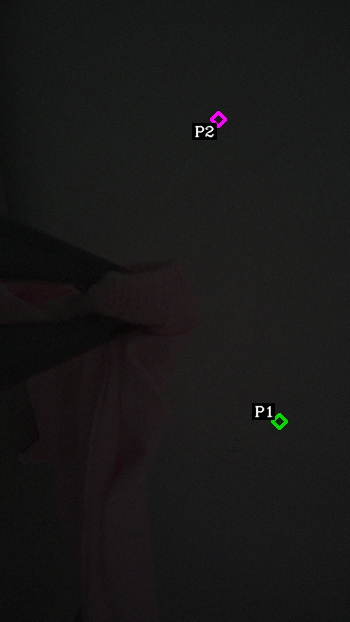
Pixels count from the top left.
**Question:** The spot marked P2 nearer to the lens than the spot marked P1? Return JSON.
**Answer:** {"result": true}

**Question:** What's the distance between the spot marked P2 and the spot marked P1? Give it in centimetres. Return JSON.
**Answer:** {"result_cm": 31.9}

